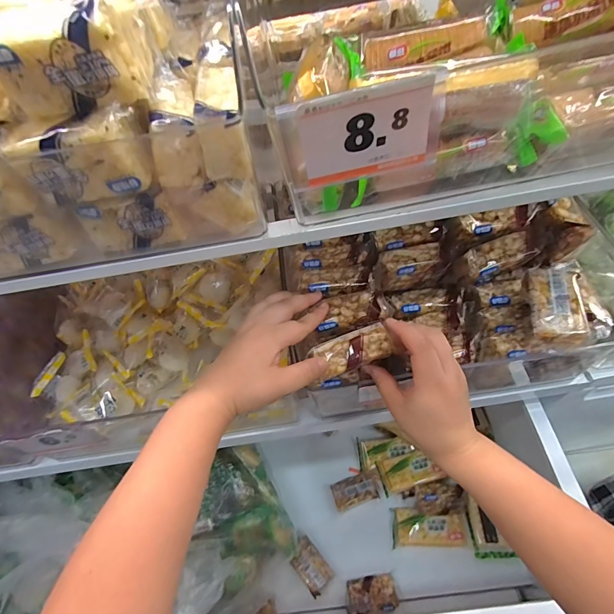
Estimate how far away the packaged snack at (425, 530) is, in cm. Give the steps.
Edge pixels: (392, 528), (467, 526)
Physical size ≈ 12.9 cm
Size in the image = sqrt((467 - 392)^2 + (528 - 526)^2) = 75 px
Focal length ≈ 380 px
Distance from the camera = focal length * physical size / size in the image = 380 * 12.9 / 75 = 65.4 cm
